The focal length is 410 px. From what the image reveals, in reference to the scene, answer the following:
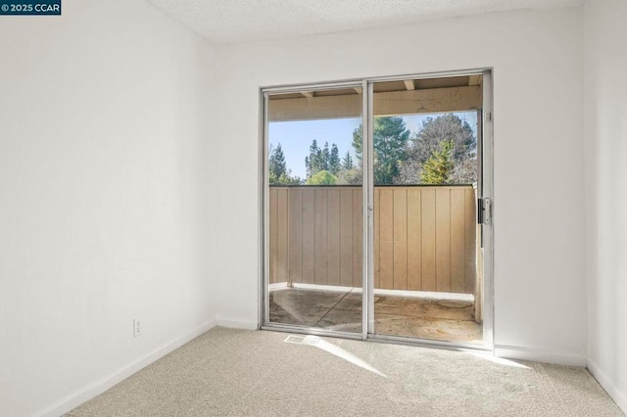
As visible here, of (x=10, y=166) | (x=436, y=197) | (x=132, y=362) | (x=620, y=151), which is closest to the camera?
(x=10, y=166)

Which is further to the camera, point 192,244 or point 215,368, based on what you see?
point 192,244

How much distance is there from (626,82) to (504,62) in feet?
2.98

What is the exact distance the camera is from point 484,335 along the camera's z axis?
3.10 m

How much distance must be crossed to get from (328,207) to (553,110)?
180cm

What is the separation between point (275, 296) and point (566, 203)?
2403 millimetres

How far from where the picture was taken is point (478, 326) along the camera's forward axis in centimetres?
317

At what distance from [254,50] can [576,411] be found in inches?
136

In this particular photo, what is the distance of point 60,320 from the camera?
2193 millimetres

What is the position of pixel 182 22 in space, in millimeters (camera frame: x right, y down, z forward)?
(-1018, -1452, 3188)

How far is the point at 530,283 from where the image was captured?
2936 millimetres

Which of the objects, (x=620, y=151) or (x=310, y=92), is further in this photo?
(x=310, y=92)

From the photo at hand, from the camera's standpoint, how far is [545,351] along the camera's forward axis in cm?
289

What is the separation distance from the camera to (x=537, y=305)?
2.92 m

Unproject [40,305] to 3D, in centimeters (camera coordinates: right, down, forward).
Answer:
(-139, 50, 208)

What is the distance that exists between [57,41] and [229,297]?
234 centimetres

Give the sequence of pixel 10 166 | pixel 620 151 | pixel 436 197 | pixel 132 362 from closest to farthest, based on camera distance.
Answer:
pixel 10 166 → pixel 620 151 → pixel 132 362 → pixel 436 197

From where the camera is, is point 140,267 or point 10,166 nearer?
point 10,166

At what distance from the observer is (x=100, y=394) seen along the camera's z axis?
95.5 inches

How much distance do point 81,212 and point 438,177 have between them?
8.13ft

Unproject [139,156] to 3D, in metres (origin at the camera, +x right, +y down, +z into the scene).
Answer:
(-1.19, -0.36, 2.79)

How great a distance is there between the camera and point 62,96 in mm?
2203

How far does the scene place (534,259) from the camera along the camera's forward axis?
9.61 ft
